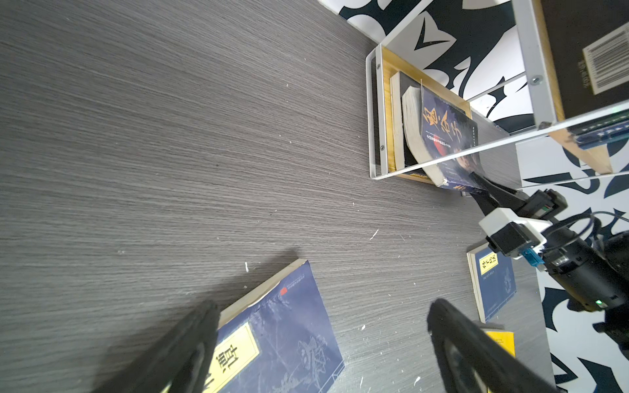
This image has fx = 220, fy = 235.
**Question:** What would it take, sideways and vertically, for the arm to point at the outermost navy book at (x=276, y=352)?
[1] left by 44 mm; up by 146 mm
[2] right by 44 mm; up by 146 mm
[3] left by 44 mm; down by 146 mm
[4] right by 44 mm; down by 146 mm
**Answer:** 3

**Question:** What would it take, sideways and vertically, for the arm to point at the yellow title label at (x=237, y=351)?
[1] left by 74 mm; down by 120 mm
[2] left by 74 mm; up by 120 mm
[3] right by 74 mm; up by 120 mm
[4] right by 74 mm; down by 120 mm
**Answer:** 1

